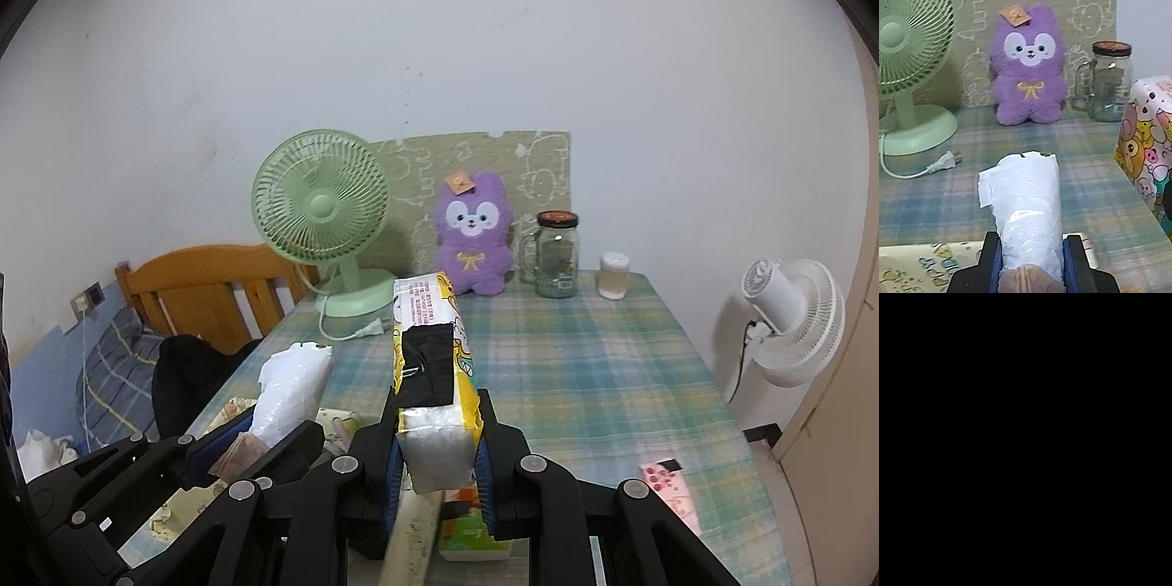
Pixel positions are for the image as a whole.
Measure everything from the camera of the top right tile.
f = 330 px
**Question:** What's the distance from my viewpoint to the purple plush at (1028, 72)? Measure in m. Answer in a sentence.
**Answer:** It's roughly 0.551 meters from the lens.

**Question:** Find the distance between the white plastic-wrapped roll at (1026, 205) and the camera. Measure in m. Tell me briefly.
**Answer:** 0.116 meters, roughly.

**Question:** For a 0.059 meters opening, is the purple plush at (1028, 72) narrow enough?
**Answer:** No.

